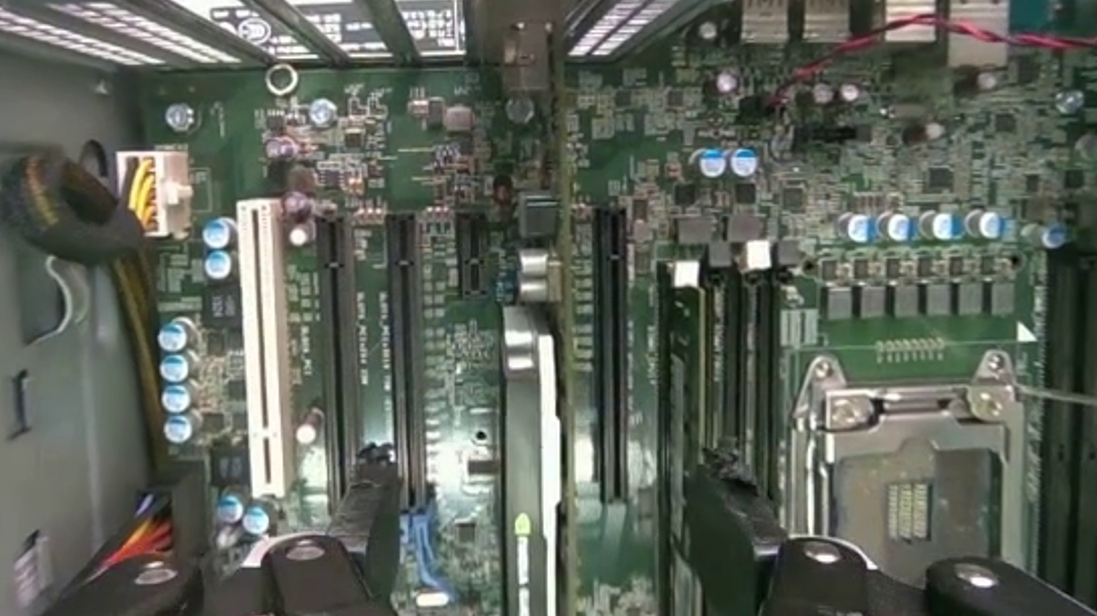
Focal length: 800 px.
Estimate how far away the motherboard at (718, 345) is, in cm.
24.6
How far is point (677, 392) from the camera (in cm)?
24.4
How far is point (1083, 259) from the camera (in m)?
0.240
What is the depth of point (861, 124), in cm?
24.2
